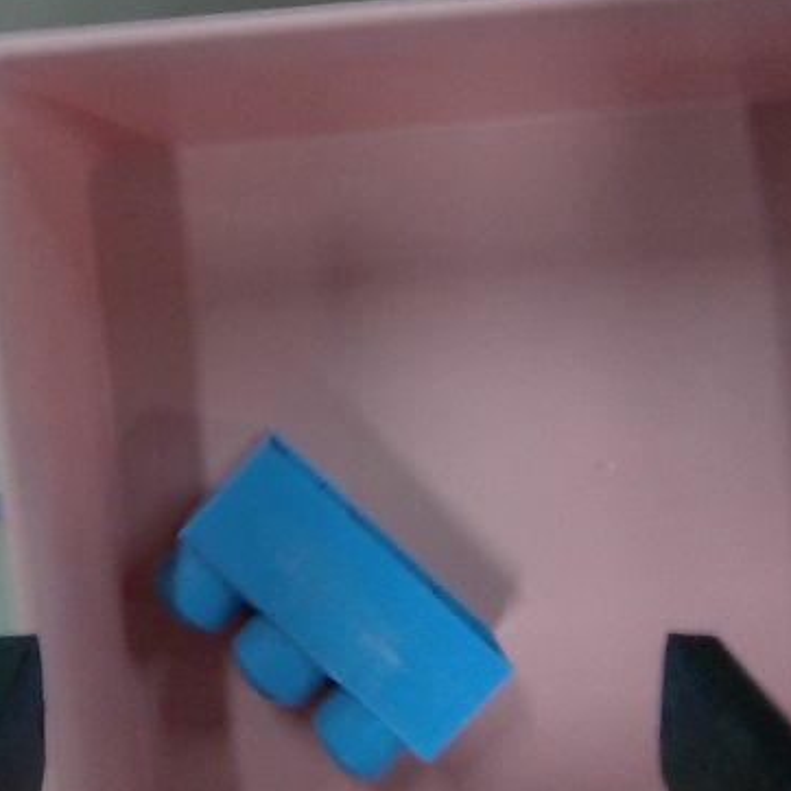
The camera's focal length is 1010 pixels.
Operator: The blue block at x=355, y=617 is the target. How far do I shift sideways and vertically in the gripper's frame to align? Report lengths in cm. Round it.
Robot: 1 centimeter right and 6 centimeters down.
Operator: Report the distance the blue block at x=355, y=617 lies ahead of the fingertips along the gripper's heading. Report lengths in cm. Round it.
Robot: 14 centimeters.
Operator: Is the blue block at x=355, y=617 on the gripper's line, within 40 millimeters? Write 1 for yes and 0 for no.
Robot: 0
